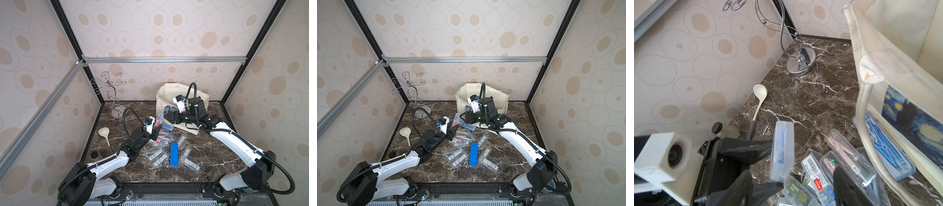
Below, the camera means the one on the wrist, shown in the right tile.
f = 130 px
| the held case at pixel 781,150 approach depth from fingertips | 22 millimeters |
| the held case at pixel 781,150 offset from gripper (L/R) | left: 10 millimeters |
